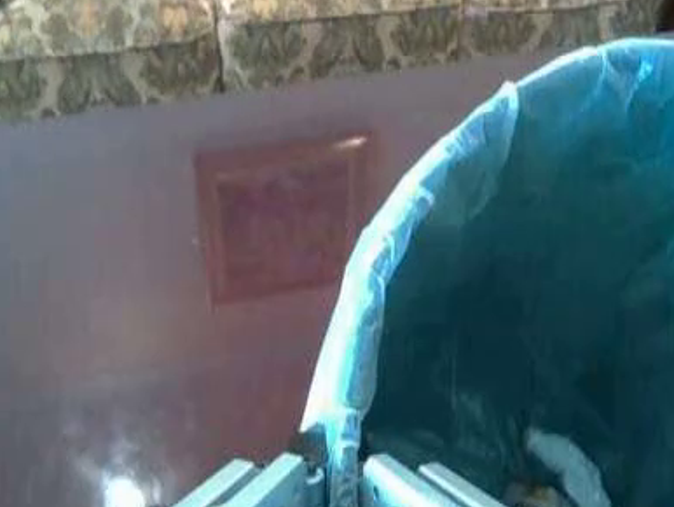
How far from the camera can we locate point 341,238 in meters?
0.655

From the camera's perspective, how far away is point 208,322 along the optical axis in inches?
22.31

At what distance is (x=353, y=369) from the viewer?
0.201 meters

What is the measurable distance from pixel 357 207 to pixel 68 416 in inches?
14.35

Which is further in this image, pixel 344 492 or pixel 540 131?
pixel 540 131

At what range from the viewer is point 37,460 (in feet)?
1.507

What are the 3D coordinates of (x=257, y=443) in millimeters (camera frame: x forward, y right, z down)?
(477, -68, 120)

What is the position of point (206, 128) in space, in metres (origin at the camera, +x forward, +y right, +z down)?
(0.814, -0.191, -0.137)

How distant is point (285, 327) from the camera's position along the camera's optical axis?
565 mm

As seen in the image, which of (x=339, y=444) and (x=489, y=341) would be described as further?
(x=489, y=341)

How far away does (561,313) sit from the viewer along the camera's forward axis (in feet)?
1.083

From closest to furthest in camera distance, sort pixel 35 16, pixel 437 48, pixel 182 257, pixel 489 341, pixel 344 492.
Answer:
1. pixel 344 492
2. pixel 489 341
3. pixel 182 257
4. pixel 35 16
5. pixel 437 48

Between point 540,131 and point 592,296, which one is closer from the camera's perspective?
point 540,131

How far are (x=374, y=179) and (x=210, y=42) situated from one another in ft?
2.006

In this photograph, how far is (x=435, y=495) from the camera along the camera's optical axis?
0.164 meters

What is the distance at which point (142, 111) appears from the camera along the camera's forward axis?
2.771ft

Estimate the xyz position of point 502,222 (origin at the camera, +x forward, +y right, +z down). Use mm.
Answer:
(280, 79, -11)

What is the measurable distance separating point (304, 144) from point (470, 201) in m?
0.551

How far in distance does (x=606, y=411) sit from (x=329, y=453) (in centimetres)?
22.1

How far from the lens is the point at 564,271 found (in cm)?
31.5

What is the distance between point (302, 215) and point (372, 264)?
476mm

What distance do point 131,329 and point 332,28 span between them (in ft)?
2.634

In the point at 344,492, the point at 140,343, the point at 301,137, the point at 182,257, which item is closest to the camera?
the point at 344,492
